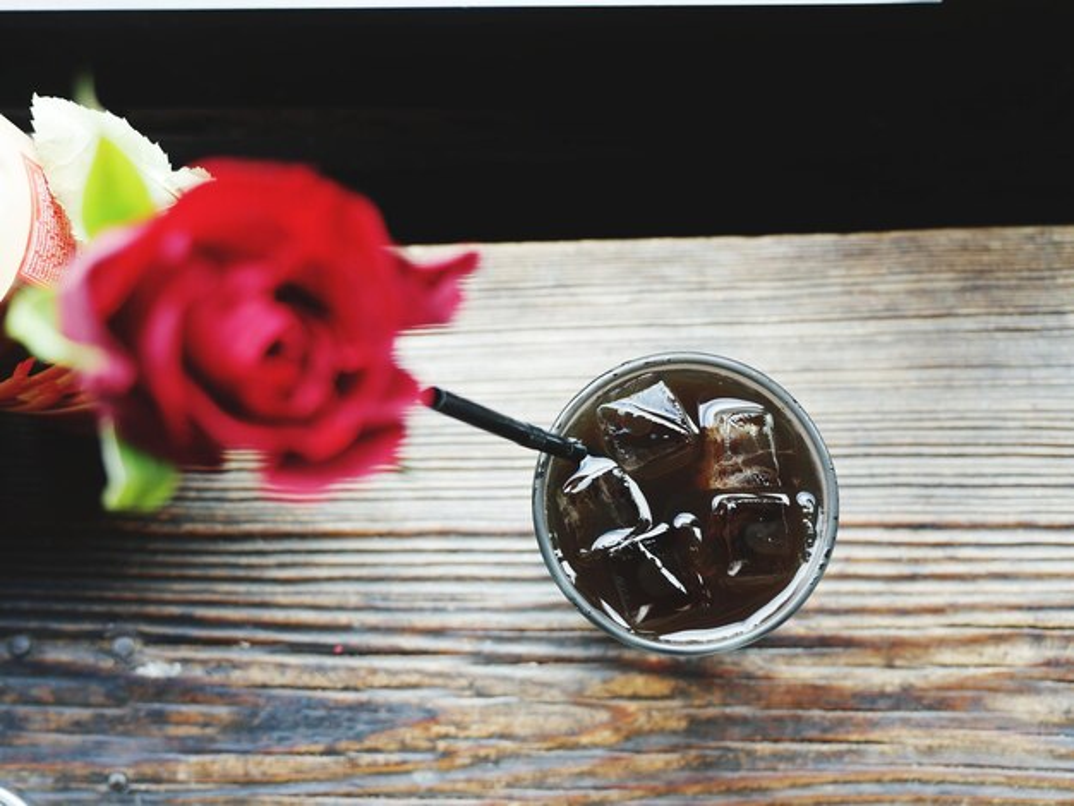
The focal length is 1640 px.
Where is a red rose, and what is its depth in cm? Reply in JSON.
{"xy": [256, 326], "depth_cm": 29.6}
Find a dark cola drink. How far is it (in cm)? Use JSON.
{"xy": [687, 503], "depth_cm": 43.6}
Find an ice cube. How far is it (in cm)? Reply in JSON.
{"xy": [647, 429], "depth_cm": 43.1}
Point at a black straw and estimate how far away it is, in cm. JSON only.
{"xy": [505, 426], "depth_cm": 39.0}
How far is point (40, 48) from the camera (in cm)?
50.3
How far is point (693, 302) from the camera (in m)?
0.47
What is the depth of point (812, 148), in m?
0.57
